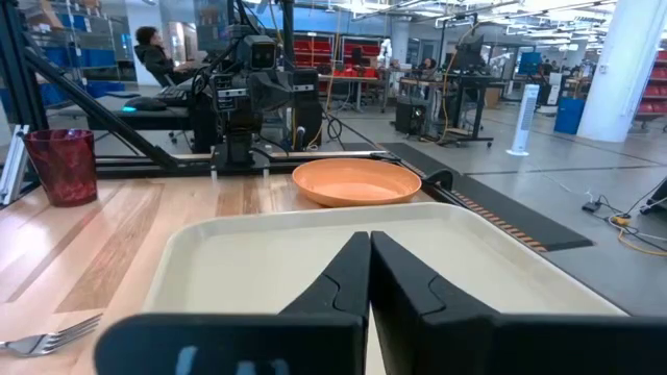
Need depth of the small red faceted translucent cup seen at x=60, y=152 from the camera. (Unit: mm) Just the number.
526

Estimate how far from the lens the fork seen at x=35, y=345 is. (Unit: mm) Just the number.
299

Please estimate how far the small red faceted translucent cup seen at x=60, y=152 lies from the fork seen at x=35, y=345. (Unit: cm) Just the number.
34.3

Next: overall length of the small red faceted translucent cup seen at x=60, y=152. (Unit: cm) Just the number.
13.3

